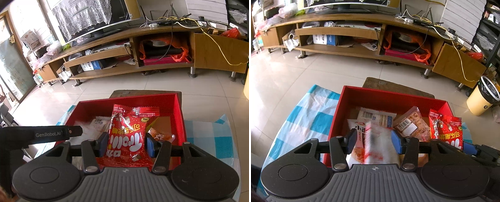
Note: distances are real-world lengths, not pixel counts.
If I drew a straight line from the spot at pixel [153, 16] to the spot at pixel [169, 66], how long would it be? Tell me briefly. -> Best guess: 52.1 centimeters.
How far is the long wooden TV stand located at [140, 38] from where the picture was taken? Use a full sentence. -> The camera is 70.1 centimeters from the long wooden TV stand located at [140, 38].
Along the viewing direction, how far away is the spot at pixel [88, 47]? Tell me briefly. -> Estimated at 75.9 centimeters.
